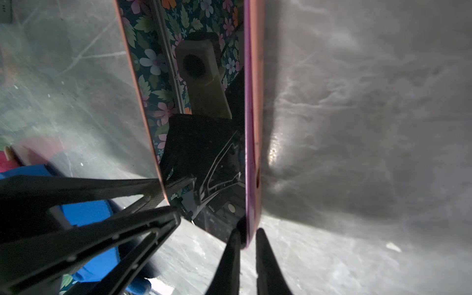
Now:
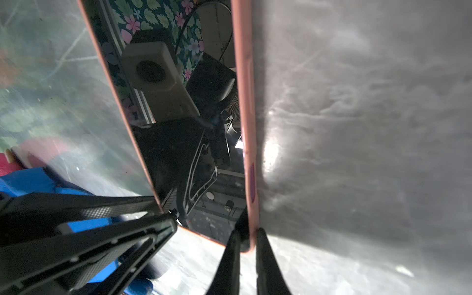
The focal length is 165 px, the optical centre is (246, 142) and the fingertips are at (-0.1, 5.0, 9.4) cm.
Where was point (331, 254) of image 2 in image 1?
[329, 235]
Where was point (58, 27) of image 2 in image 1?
[78, 26]
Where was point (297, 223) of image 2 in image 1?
[297, 207]
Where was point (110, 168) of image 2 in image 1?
[117, 162]
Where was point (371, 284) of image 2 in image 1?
[364, 262]
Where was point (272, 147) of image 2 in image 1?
[276, 135]
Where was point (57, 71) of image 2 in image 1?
[72, 67]
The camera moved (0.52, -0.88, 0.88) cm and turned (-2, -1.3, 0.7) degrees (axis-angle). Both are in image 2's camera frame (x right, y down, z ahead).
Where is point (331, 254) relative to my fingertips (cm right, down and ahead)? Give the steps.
In image 1: (329, 235)
Lens distortion: small
Without the rotation = (329, 235) rotated by (2, 1.3, -0.7) degrees = (333, 228)
Disparity in y = 228 - 254 = -26 px
Pixels from centre = 228 - 142 = 86 px
Depth = (focal length × move down - pixels from centre × move ahead) / disparity = (165 × (-0.88) - 86 × 0.88) / (-26) = (-145.2 - 75.68) / (-26) = -220.88 / (-26) = 8.5 cm
Right of the camera ≈ 4.4 cm
Down from the camera ≈ 5.4 cm
Offset = (right, down, depth) - fingertips = (4.4, 5.4, 8.5) - (-0.1, 5.0, 9.4) = (4.5, 0.4, -0.9) cm
Between the fingers? maybe
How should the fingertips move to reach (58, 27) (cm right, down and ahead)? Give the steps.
In image 1: (78, 26)
Lens distortion: small
Without the rotation = (78, 26) rotated by (2, 1.3, -0.7) degrees = (80, 22)
Disparity in x = 80 - 58 = 22 px
Pixels from centre = 80 - 246 = -166 px
Depth = (focal length × move right - pixels from centre × move ahead) / disparity = (165 × 0.52 - (-166) × 0.88) / 22 = (85.8 - (-146.08)) / 22 = 231.88 / 22 = 10.5 cm
Right of the camera ≈ -12.0 cm
Down from the camera ≈ -6.9 cm
Offset = (right, down, depth) - fingertips = (-12.0, -6.9, 10.5) - (-0.1, 5.0, 9.4) = (-11.9, -11.9, 1.1) cm
Between the fingers? no
